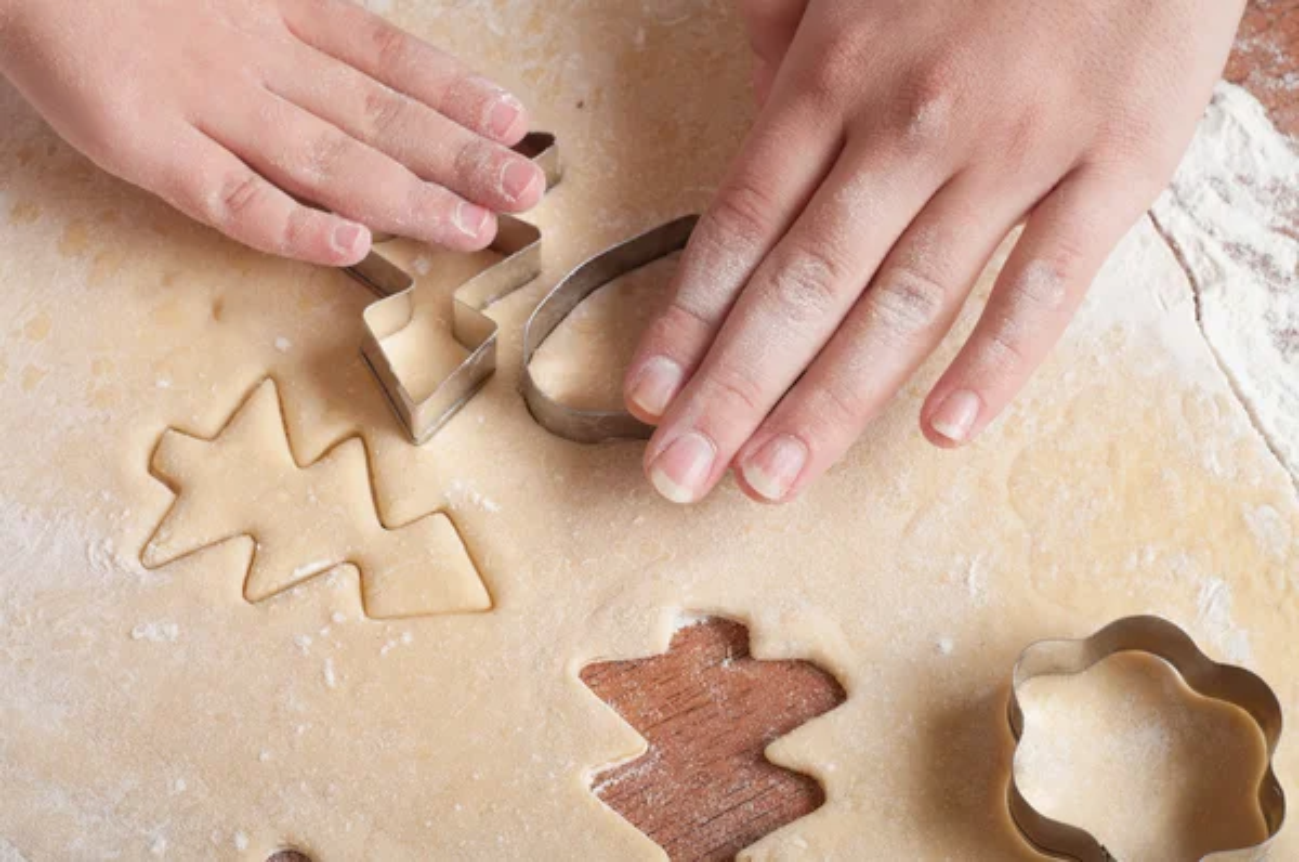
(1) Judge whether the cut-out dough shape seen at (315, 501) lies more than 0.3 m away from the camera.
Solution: Yep.
